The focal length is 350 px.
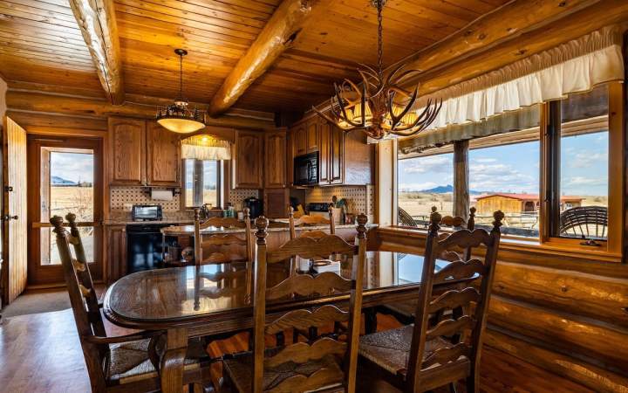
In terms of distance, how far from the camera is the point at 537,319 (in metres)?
2.48

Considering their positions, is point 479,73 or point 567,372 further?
point 479,73

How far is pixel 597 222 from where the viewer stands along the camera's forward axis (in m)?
2.31

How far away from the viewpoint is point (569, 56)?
2238 millimetres

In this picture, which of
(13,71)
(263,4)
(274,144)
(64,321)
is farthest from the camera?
(274,144)

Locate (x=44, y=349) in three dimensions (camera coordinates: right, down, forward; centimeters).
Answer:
(-211, 120, 271)

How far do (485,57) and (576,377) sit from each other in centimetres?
233

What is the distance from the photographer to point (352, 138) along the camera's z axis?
4.12 m

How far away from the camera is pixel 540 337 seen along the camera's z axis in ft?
8.09

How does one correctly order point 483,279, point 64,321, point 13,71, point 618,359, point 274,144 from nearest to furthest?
point 483,279 < point 618,359 < point 64,321 < point 13,71 < point 274,144

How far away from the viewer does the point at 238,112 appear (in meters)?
5.57

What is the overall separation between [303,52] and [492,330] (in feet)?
9.73

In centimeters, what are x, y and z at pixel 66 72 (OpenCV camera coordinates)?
(-288, -144, 403)

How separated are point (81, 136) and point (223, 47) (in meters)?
2.92

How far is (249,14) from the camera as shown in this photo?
8.86 ft

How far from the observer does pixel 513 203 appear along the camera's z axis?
117 inches

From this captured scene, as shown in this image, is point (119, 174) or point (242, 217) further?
point (242, 217)

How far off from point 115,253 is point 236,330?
387 centimetres

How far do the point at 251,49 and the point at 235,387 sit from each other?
2791 millimetres

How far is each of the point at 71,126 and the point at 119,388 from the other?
4.53 metres

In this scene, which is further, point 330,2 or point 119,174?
point 119,174

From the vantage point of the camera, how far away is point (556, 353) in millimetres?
2359

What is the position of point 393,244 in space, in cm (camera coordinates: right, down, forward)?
(91, 54, 394)
